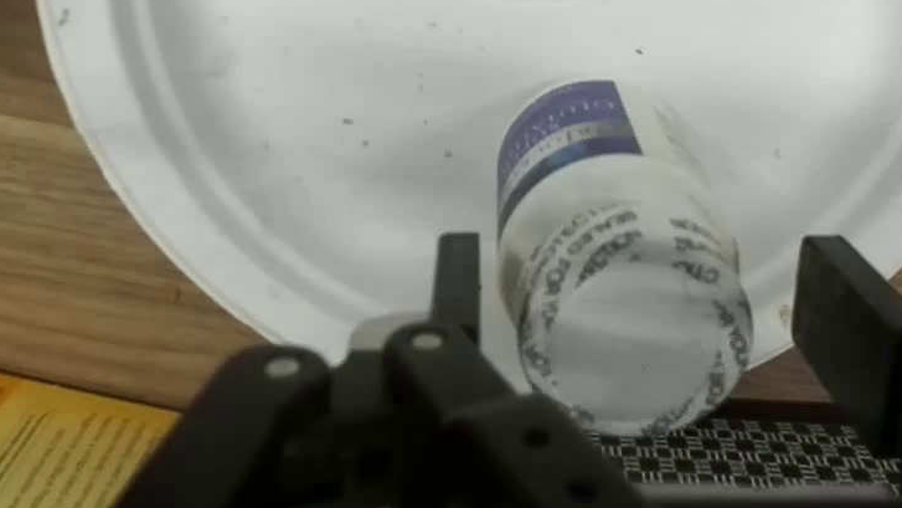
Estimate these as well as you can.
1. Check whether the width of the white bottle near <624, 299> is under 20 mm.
no
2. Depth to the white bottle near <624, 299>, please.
about 149 mm
